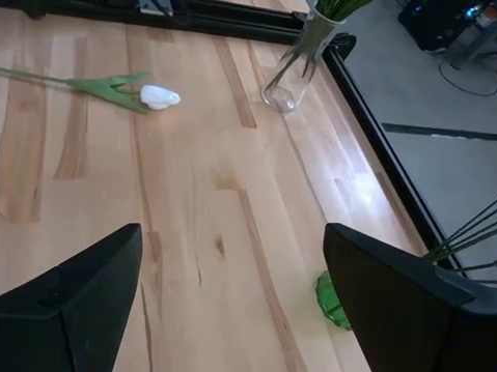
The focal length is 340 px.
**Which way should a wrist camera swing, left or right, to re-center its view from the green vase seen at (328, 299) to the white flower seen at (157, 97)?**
left

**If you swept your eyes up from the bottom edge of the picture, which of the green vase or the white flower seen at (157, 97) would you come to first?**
the green vase

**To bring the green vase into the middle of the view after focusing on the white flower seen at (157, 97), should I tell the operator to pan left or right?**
right

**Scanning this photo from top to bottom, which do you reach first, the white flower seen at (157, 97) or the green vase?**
the white flower

